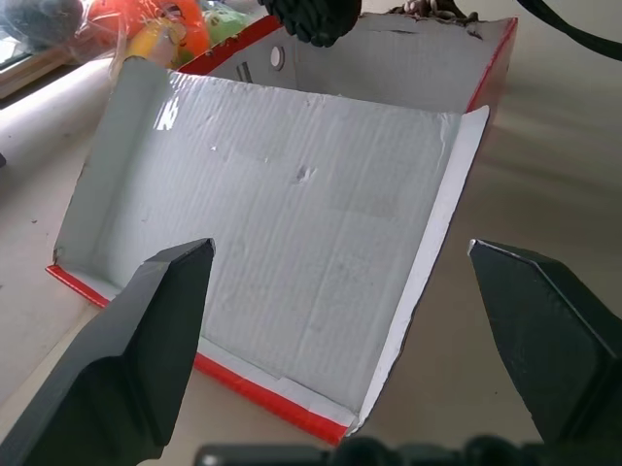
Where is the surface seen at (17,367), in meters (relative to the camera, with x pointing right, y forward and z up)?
(-0.160, 0.204, -0.073)

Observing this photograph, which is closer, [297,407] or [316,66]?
[297,407]

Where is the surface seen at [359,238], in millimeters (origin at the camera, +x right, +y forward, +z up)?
(20, 165, -2)

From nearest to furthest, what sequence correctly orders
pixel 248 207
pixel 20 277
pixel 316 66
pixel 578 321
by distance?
1. pixel 578 321
2. pixel 248 207
3. pixel 20 277
4. pixel 316 66

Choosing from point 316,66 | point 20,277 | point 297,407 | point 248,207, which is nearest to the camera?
point 297,407

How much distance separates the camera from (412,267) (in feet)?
0.503

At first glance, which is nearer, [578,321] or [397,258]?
[578,321]

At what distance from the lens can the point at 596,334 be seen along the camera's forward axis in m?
0.062

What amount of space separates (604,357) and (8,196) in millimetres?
406

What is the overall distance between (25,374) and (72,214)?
0.294 feet

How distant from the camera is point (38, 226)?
11.33 inches

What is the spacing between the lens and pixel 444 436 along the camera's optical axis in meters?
0.150

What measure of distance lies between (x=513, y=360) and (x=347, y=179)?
0.362ft

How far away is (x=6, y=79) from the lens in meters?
0.369

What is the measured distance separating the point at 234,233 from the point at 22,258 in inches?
7.10

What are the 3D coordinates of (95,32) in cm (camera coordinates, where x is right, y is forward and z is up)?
(-22.1, 38.5, 20.5)

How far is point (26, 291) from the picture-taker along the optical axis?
0.240 m

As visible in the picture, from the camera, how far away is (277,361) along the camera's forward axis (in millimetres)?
161

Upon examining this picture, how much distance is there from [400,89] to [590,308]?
0.905 ft

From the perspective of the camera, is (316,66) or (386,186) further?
(316,66)

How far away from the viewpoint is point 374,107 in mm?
181

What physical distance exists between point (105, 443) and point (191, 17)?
433 mm

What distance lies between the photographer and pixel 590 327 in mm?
63
